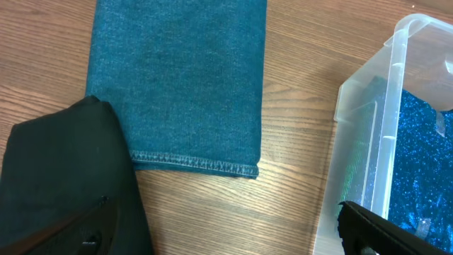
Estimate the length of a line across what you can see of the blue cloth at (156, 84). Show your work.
Physical span ≈ 21.8 cm
Opposite edges: (87, 81), (262, 89)
Span in pixels = √((262 − 87)² + (89 − 81)²) = 175 px
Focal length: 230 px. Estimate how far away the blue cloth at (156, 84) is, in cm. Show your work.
Distance = focal length × physical span / span in pixels = 230 × 21.8 / 175 = 28.7 cm
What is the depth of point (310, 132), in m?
0.35
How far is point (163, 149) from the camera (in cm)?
26.6
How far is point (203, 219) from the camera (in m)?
0.30
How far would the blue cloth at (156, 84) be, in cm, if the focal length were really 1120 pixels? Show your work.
Distance = focal length × physical span / span in pixels = 1120 × 21.8 / 175 = 139.5 cm
